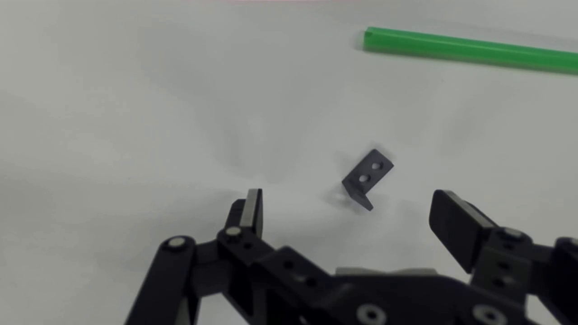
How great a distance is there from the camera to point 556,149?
188 millimetres

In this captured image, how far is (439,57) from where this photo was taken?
154 mm

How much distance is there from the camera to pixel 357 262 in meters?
0.201

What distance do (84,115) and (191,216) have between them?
0.072 m

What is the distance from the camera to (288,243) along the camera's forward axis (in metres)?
0.187

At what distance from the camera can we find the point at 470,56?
6.05 inches

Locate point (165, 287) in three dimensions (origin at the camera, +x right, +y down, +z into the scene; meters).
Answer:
(-0.033, 0.035, 0.086)

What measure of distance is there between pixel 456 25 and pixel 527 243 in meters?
0.103

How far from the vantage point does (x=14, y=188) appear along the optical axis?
0.151 meters

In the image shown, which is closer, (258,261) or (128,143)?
(258,261)

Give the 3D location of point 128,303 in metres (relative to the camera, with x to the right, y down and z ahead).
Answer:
(-0.094, 0.086, 0.188)

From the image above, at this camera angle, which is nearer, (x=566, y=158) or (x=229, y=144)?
(x=229, y=144)

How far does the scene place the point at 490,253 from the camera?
0.313 feet

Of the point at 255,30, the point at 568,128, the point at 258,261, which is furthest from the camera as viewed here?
the point at 568,128

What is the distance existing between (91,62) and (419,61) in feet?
0.500

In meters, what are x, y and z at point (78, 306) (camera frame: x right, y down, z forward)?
(-0.122, 0.086, 0.184)

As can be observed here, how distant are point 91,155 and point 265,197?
8.9 centimetres

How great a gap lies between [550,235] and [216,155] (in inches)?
9.22

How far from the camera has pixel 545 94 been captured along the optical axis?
0.172 metres

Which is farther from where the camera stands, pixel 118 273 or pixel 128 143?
pixel 118 273

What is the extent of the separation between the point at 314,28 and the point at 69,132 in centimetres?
12.4

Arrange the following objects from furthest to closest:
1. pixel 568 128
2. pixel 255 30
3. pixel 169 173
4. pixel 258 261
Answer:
pixel 568 128, pixel 169 173, pixel 255 30, pixel 258 261

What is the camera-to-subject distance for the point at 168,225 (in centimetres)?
17.1
